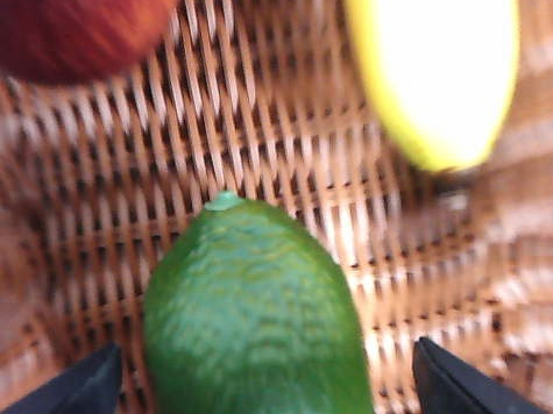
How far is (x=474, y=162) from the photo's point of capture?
0.427 feet

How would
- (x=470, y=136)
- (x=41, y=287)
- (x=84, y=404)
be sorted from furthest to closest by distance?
(x=41, y=287)
(x=470, y=136)
(x=84, y=404)

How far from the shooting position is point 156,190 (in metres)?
0.16

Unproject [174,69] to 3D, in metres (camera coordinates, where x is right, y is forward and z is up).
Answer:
(-0.030, 0.155, 0.040)

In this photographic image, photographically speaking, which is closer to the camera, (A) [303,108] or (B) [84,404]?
(B) [84,404]

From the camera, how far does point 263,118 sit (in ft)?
0.52

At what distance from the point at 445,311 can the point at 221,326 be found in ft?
0.29

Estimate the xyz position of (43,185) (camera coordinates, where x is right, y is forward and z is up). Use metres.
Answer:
(-0.067, 0.153, 0.006)

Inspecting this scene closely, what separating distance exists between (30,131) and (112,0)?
61mm

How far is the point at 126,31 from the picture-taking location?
11.7 cm

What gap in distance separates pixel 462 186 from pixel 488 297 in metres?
0.05

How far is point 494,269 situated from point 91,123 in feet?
0.42

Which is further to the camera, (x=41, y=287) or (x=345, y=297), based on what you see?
(x=41, y=287)

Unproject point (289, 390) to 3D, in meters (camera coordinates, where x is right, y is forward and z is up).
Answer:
(0.003, 0.102, -0.036)

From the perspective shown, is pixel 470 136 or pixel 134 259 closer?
pixel 470 136

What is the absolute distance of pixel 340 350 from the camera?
4.32 inches

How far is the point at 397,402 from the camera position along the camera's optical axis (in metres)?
0.17

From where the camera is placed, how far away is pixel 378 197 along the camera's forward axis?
0.16 m

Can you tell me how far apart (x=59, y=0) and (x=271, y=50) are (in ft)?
0.22

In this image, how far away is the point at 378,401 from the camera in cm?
16.5

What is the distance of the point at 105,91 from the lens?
15.5cm

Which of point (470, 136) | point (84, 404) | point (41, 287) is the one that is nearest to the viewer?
point (84, 404)

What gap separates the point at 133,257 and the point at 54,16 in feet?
0.24
